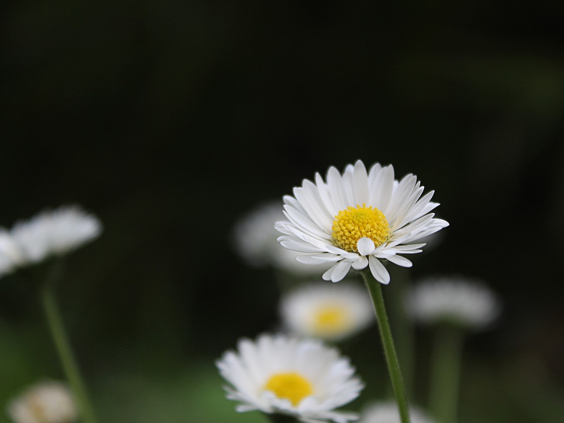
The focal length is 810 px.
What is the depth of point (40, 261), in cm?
13.8
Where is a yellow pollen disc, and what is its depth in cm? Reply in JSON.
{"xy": [359, 227], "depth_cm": 11.3}
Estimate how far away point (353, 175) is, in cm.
11.7
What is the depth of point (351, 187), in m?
0.12
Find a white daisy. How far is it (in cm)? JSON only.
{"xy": [358, 220], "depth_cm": 11.4}
